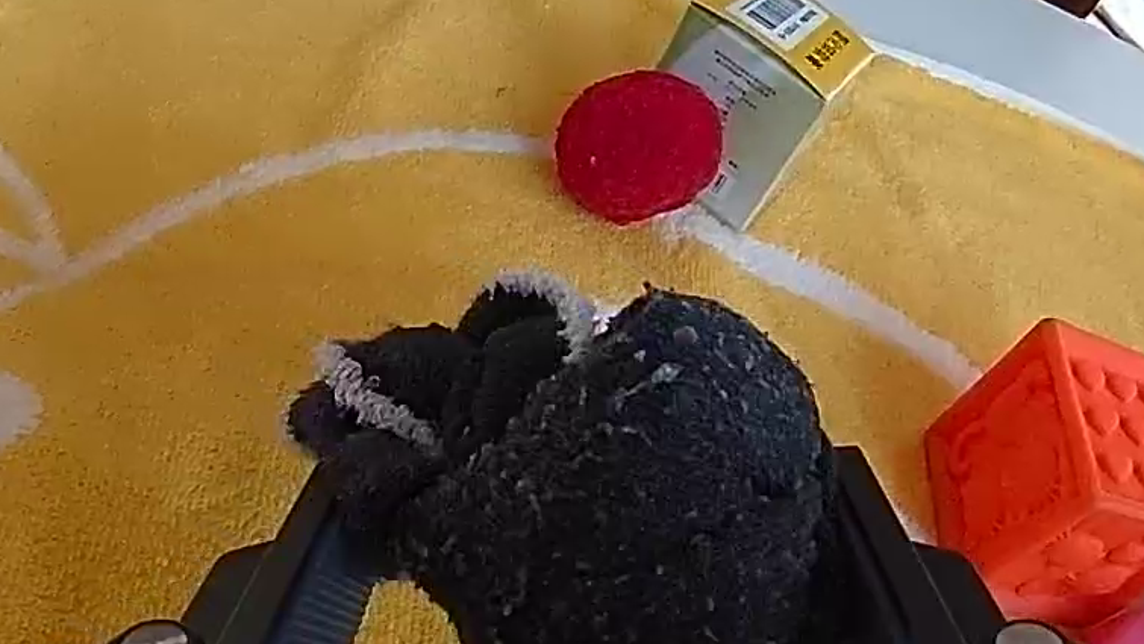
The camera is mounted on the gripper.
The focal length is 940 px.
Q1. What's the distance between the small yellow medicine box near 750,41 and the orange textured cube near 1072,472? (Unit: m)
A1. Estimated: 0.13 metres.

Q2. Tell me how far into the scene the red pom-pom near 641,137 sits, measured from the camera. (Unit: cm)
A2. Estimated at 23 centimetres.

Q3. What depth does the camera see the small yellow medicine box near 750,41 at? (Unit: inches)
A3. It's roughly 9 inches from the lens.

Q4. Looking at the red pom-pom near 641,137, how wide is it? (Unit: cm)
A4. It's about 4 centimetres across.

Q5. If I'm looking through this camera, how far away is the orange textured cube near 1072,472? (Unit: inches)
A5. Close to 7 inches.

